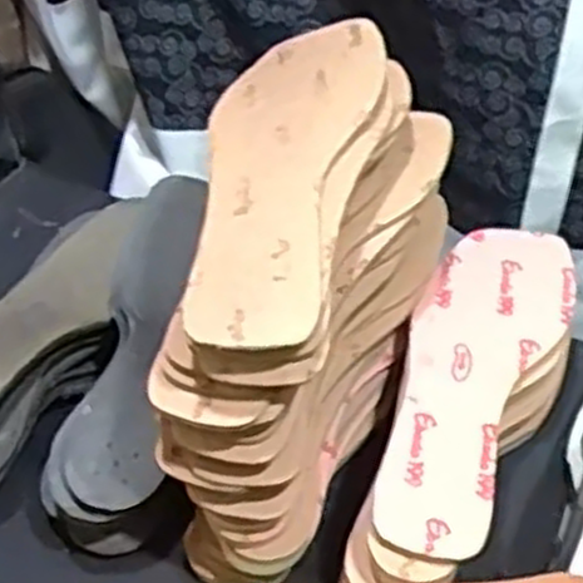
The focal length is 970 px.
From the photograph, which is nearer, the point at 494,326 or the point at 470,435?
the point at 470,435

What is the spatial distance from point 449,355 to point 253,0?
378 millimetres

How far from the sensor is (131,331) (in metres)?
0.583

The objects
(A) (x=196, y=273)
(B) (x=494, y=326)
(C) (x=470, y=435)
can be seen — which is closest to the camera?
(A) (x=196, y=273)

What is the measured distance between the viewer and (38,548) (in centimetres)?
54.2

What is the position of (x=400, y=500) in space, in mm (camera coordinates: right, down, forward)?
(56, 109, 498)

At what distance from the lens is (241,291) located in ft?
1.406

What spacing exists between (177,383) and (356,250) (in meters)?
0.125

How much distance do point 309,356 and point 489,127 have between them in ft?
1.192

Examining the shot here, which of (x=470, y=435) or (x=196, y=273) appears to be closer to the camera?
(x=196, y=273)

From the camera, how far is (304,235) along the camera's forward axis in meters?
0.447

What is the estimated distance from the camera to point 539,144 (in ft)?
2.415

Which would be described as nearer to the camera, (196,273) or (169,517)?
(196,273)

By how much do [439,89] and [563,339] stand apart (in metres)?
0.239

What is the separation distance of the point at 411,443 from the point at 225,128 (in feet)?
0.637

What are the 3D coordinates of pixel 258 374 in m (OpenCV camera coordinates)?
(-0.015, 0.037, 0.424)

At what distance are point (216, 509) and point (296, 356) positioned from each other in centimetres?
10.5

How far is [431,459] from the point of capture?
515mm

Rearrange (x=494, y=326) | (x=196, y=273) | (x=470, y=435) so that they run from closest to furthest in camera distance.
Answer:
(x=196, y=273) → (x=470, y=435) → (x=494, y=326)

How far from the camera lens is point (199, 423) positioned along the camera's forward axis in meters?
0.436

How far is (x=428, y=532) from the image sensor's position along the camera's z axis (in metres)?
0.487

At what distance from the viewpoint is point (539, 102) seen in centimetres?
71.3

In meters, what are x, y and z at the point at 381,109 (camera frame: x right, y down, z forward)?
(0.046, -0.093, 0.511)
